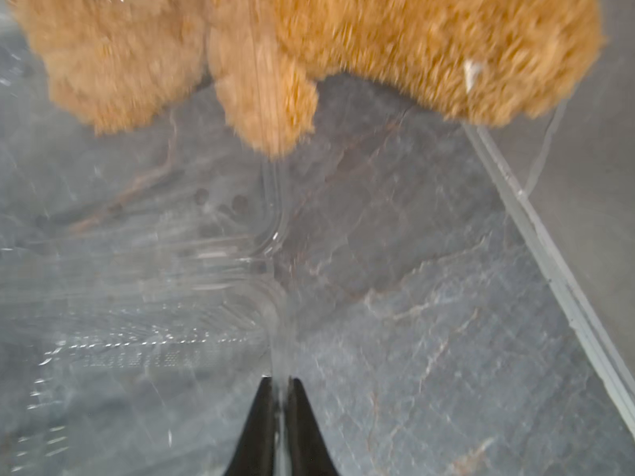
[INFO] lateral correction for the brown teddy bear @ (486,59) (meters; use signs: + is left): -0.096
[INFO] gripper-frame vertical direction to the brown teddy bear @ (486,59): up
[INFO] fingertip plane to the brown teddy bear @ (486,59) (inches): 3.5
